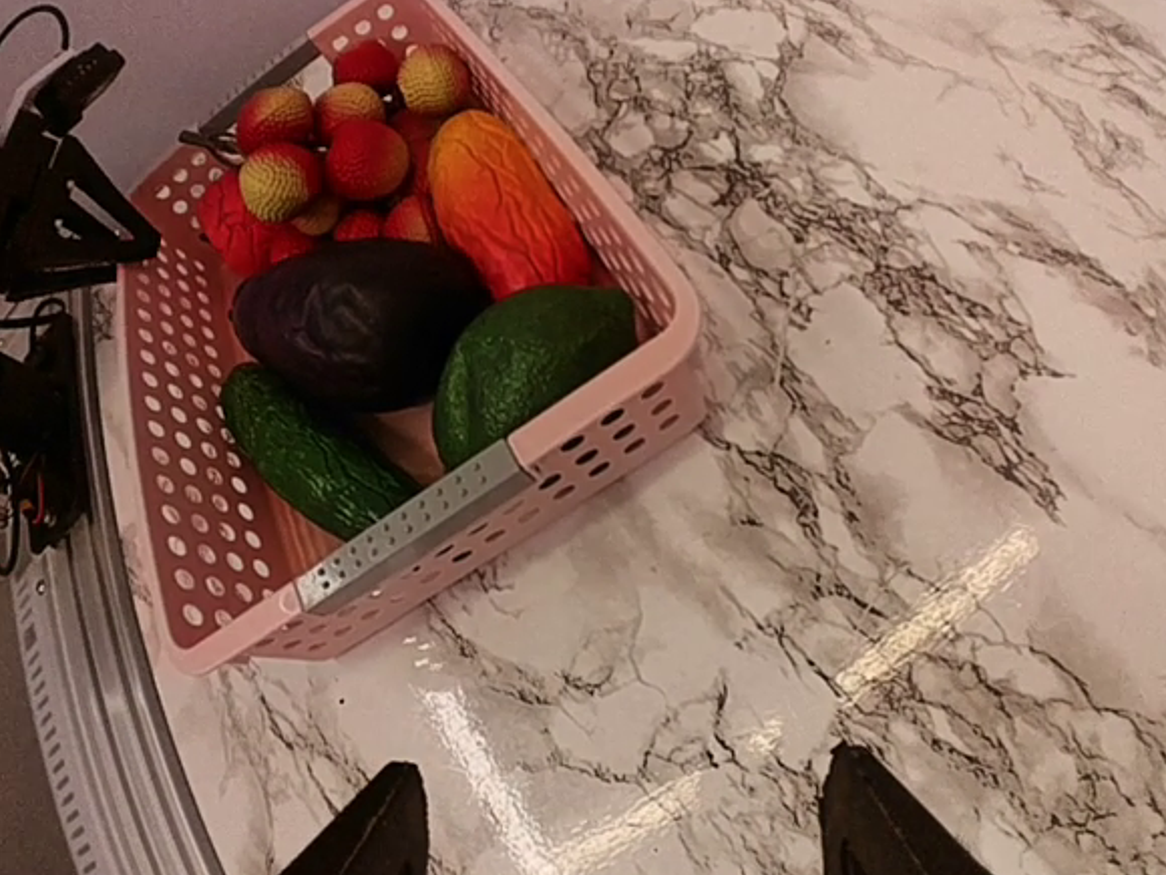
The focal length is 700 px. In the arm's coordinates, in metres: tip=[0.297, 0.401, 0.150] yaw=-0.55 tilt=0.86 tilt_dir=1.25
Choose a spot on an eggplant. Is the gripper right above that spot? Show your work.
Eggplant: pixel (356, 320)
Spot straight below the gripper: (723, 741)
Gap right in the picture ~ -0.115 m
Gap up in the picture ~ 0.146 m
Picture right, in the arm's axes = (cos(yaw), sin(yaw)) = (cos(-0.55), sin(-0.55)) = (0.853, -0.523)
Picture up, in the arm's axes = (-sin(yaw), cos(yaw)) = (0.523, 0.853)
Move = gap right * picture right + gap up * picture up = -0.115 * (0.853, -0.523) + 0.146 * (0.523, 0.853) = (-0.022, 0.185) m
Goal = tip + move = (0.297, 0.401) + (-0.022, 0.185) = (0.275, 0.586) m
Length of the move = sqrt((-0.022)**2 + 0.185**2) = 0.186 m
Lined up (within 0.02 m)? 0.186 >= 0.02, so no
